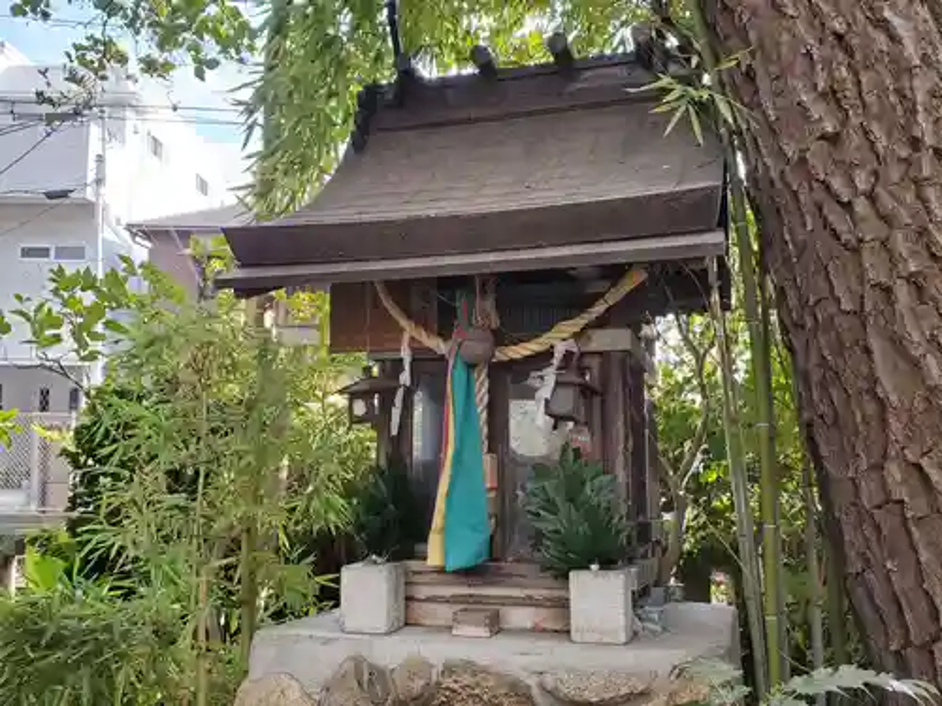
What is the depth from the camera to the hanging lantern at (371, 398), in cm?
344.5
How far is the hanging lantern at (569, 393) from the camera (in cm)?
301.2
